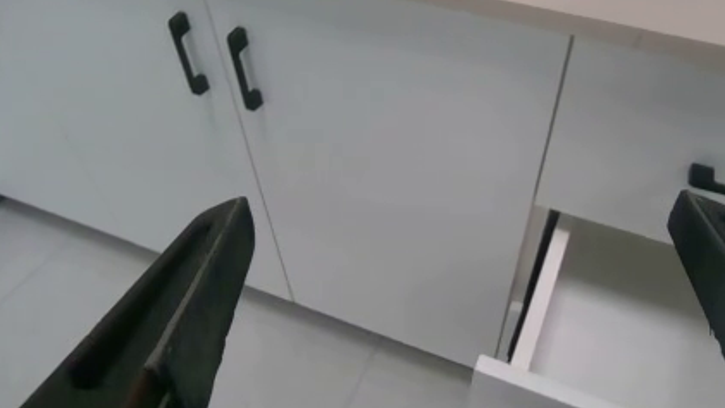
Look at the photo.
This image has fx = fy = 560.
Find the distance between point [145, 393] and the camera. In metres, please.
0.081 metres

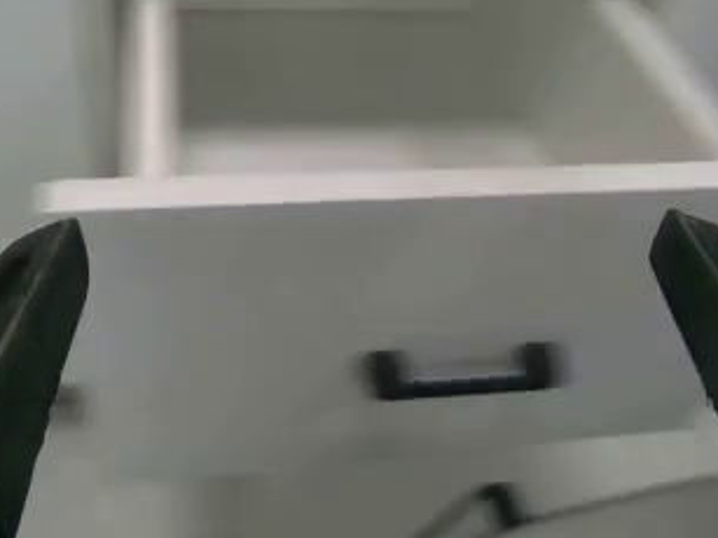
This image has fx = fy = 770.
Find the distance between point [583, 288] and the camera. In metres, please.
0.376 metres

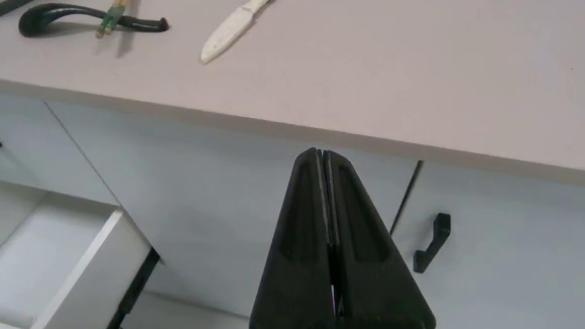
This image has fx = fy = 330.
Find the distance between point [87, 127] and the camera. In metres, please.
0.370 metres

